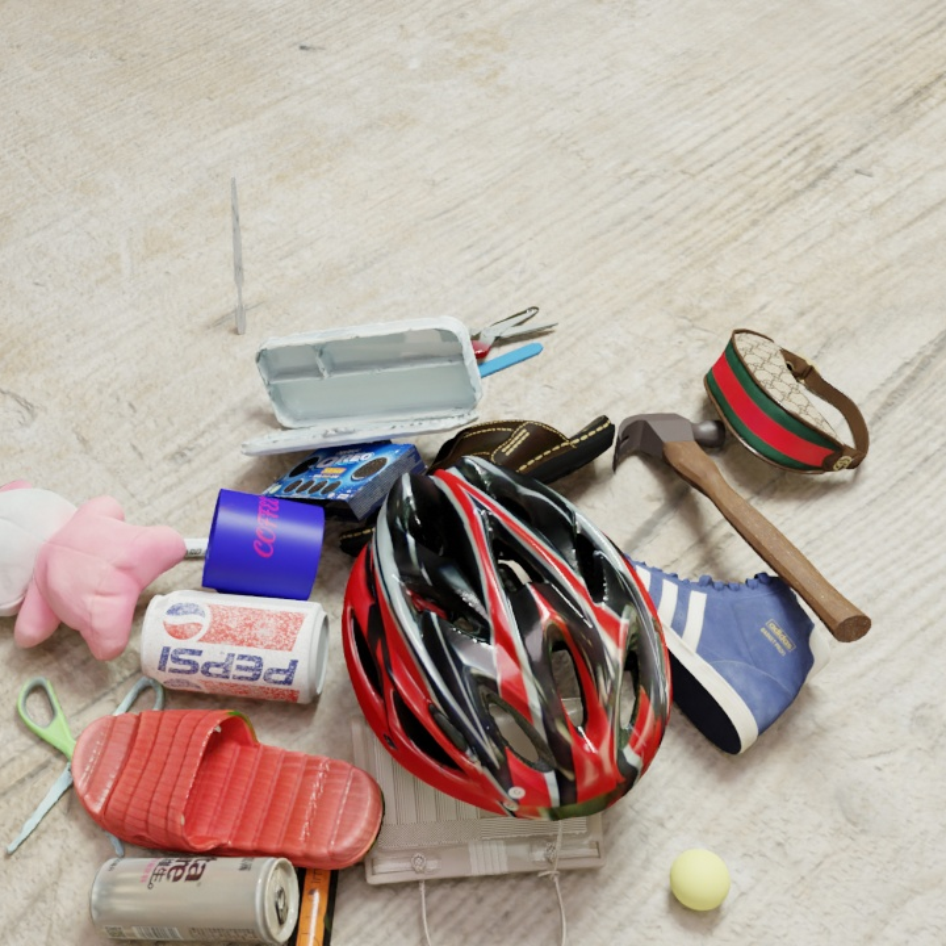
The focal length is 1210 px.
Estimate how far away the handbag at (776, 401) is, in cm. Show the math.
Opposite edges: (711, 366), (862, 461)
Actual size across the view: about 16.0 cm
Size in pixels = sqrt((862 - 711)^2 + (461 - 366)^2) = 178 px
Depth = focal length * actual size / size in pixels = 1210 * 16.0 / 178 = 108.8 cm
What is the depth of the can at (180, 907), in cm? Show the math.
Opposite edges: (89, 899), (299, 901)
Actual size across the view: about 14.2 cm
Size in pixels = sqrt((299 - 89)^2 + (901 - 899)^2) = 210 px
Depth = focal length * actual size / size in pixels = 1210 * 14.2 / 210 = 81.8 cm
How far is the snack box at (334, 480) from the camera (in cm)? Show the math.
Opposite edges: (262, 493), (423, 470)
Actual size across the view: about 13.8 cm
Size in pixels = sqrt((423 - 262)^2 + (493 - 470)^2) = 163 px
Depth = focal length * actual size / size in pixels = 1210 * 13.8 / 163 = 102.4 cm
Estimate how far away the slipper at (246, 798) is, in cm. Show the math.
Opposite edges: (70, 764), (382, 802)
Actual size across the view: about 22.3 cm
Size in pixels = sqrt((382 - 70)^2 + (802 - 764)^2) = 314 px
Depth = focal length * actual size / size in pixels = 1210 * 22.3 / 314 = 85.9 cm
